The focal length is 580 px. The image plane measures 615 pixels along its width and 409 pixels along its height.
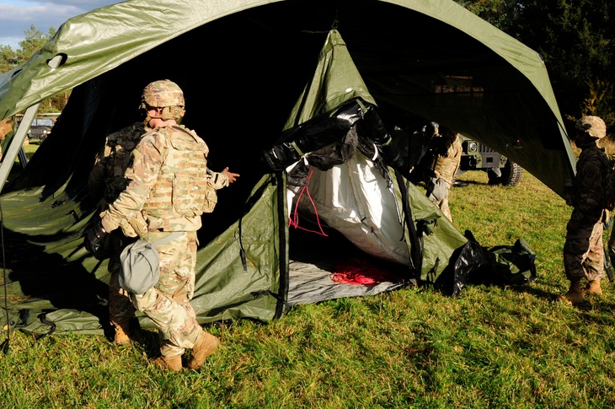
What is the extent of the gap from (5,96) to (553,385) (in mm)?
3785

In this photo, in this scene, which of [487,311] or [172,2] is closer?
[172,2]

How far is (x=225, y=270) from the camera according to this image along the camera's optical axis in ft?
14.9

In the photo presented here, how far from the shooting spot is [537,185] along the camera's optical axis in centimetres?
1215

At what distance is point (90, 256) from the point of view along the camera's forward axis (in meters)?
5.69

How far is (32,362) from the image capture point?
3749mm

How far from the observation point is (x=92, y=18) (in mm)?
3453

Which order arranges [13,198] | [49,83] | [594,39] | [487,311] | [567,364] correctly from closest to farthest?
[49,83]
[567,364]
[487,311]
[13,198]
[594,39]

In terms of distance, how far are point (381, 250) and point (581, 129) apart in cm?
196

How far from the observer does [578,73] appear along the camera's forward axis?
71.2ft

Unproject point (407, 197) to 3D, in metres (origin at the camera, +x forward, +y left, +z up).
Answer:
(5.00, -0.84, 0.06)

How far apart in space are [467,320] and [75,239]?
4.09 meters

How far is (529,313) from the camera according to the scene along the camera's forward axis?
4898 millimetres

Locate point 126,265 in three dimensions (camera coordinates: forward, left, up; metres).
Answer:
(3.34, 1.06, -0.35)

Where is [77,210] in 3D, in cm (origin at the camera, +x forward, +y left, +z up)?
(712, 287, -7)

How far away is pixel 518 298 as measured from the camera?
17.1ft

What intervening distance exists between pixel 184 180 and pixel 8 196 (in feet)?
19.9

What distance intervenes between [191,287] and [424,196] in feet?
7.70

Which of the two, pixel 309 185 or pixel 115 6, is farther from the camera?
pixel 309 185

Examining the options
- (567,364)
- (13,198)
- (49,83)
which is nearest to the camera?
(49,83)

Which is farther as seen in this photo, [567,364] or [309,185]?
[309,185]

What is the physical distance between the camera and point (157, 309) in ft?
11.5

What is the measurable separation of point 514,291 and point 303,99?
8.54 ft
